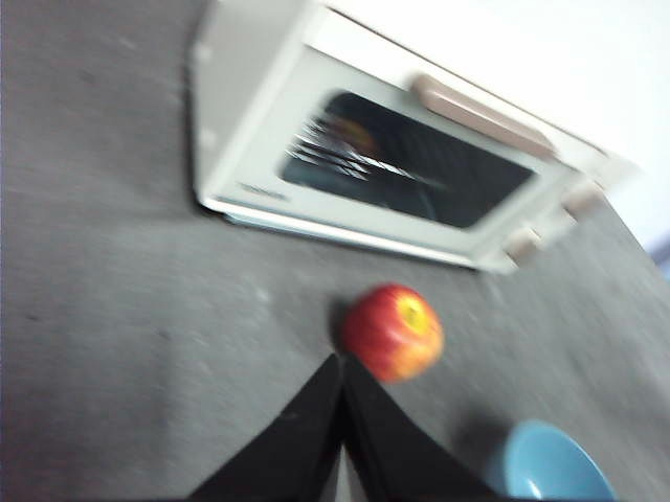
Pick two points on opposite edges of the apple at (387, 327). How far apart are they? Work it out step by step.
Physical span ≈ 7.4 cm
Edge pixels: (359, 299), (427, 367)
Span in pixels = √((427 − 359)² + (367 − 299)²) = 96 px
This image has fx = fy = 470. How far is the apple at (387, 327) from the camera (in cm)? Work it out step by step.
Depth = focal length × physical span ÷ span in pixels = 470 × 7.4 ÷ 96 = 36.2 cm
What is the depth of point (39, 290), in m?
0.288
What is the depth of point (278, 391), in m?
0.335
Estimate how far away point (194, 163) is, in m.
0.430
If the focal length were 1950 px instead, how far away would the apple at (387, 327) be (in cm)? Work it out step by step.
Depth = focal length × physical span ÷ span in pixels = 1950 × 7.4 ÷ 96 = 150.3 cm
